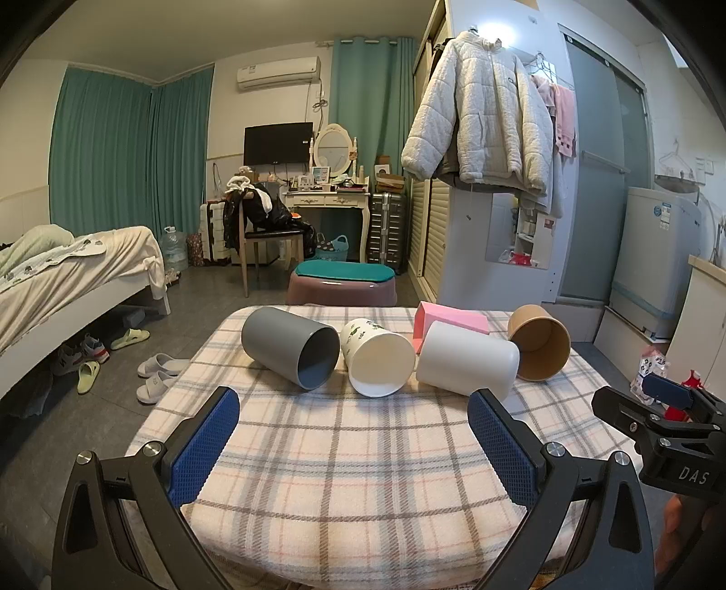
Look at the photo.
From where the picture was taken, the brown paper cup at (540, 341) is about 13.3 inches away.
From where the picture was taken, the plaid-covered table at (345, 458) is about 8.3 inches away.
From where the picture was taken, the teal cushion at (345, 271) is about 33.7 inches away.
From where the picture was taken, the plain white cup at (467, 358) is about 10.1 inches away.
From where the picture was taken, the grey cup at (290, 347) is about 10.5 inches away.
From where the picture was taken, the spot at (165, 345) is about 48.8 inches away.
